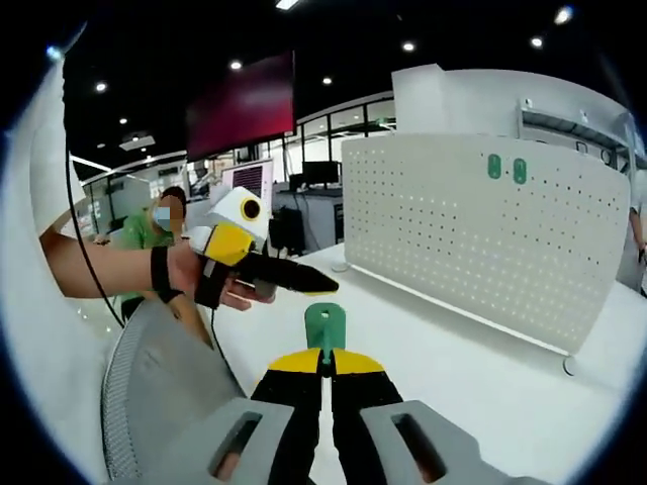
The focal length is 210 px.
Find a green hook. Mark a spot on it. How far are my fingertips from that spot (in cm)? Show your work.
Where the fingertips would meet: at (344, 337), depth ≈ 12.8 cm
Green hook: at (325, 326), depth ≈ 12.1 cm
Ahead = object depth - fingertip depth = 12.1 - 12.8 = -0.7 cm
Right of the fingertips ≈ -1.2 cm
Down from the fingertips ≈ -1.0 cm
Total distance = sqrt(ahead^2 + right^2 + down^2) = sqrt((-0.7)^2 + (-1.2)^2 + (-1.0)^2) = 1.7 cm
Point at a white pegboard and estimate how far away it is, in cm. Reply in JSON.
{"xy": [475, 236], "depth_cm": 33.7}
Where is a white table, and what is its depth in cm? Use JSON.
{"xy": [485, 375], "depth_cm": 23.3}
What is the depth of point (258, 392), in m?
0.062
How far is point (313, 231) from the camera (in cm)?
260.0
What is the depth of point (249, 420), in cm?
4.8
